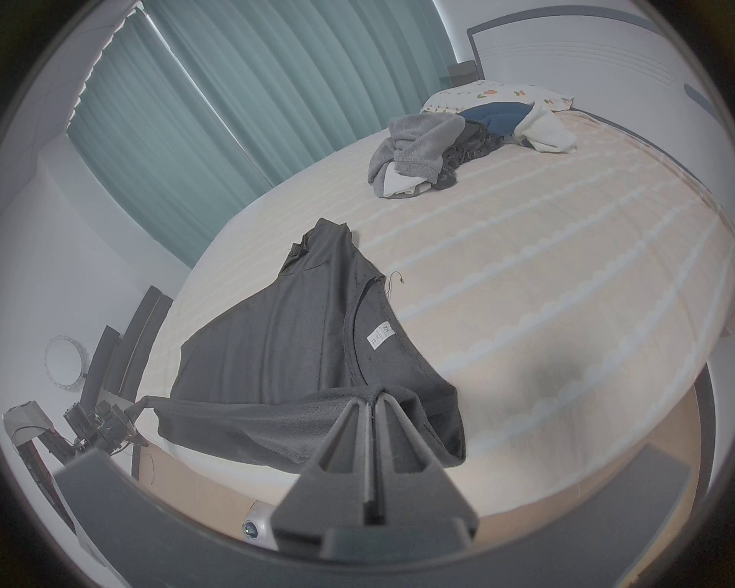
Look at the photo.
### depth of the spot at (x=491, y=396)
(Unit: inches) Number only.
6

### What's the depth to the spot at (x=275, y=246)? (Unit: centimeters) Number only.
51

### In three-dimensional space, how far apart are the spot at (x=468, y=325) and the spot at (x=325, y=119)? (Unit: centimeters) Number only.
161

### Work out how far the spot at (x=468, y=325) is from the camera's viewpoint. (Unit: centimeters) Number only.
19

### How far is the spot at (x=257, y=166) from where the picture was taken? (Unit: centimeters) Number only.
130

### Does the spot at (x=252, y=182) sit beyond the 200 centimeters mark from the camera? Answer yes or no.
no

